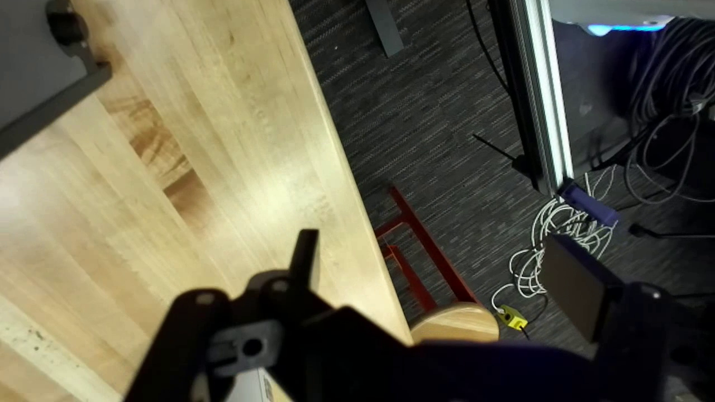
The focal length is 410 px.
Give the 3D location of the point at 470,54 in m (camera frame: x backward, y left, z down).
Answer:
(-1.437, -0.393, -0.516)

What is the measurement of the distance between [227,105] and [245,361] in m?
0.210

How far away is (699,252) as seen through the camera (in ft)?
8.292

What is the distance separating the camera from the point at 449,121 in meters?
1.539

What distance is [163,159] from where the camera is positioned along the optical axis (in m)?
0.281

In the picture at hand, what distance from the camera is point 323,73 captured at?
1307 millimetres

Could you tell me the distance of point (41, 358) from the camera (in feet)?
1.032

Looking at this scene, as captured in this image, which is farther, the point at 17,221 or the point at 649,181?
the point at 649,181

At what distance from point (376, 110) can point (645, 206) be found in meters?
1.671

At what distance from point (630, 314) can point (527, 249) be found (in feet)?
6.811

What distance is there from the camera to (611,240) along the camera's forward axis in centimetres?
221.3

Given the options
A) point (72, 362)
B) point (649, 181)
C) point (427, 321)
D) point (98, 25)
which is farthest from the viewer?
point (649, 181)

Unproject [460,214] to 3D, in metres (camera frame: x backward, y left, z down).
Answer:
(-1.777, -0.445, 0.058)

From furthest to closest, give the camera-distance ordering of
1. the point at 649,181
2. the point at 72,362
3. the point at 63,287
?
the point at 649,181
the point at 72,362
the point at 63,287

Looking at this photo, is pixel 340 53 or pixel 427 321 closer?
pixel 427 321

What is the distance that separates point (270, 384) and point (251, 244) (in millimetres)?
136

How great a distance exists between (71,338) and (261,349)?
0.287m

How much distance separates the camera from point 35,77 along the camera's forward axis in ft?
0.575

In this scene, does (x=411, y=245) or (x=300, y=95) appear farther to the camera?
(x=411, y=245)

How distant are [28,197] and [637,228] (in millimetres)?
2592

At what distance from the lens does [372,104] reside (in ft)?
4.620

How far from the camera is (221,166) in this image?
0.970ft

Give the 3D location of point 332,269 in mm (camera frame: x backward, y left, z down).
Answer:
(-368, 23, 62)
